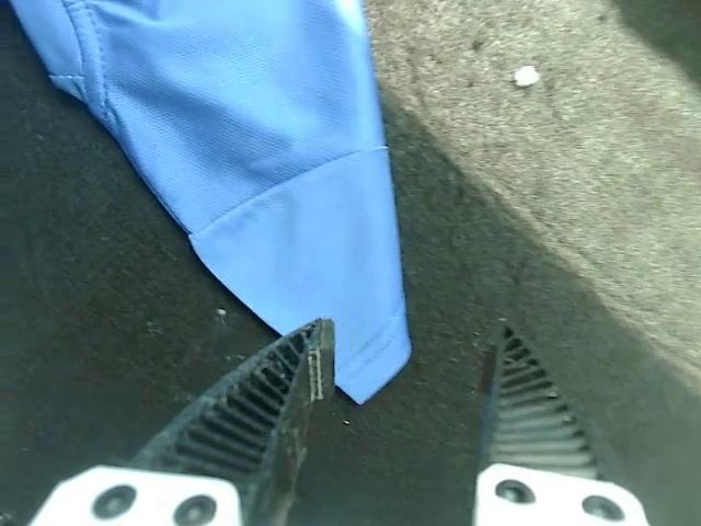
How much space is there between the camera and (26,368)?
9.08 inches

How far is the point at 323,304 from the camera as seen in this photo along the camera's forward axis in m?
0.233

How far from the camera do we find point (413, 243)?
236 millimetres

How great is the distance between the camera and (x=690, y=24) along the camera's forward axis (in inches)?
9.30

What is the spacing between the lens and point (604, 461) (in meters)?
0.085

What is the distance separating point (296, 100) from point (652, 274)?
0.618ft

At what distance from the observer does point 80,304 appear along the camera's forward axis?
230mm

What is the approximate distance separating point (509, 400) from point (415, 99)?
16.8 centimetres

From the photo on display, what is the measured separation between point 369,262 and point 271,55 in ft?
0.341

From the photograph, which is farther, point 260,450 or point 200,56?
point 200,56

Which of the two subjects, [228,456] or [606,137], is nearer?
[228,456]

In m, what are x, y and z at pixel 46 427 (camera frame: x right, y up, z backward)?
(-0.140, -0.080, -0.232)

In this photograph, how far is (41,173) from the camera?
22.8 centimetres

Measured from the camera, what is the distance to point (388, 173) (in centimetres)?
23.2

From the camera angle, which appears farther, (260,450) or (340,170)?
(340,170)

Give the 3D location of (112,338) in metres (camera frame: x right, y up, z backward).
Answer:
(-0.109, -0.038, -0.232)

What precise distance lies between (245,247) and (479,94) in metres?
0.130

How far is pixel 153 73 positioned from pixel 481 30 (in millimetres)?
150

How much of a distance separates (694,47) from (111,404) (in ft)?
1.063

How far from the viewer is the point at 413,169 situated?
0.234 m

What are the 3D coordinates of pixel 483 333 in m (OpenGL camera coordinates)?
(0.066, -0.037, -0.239)
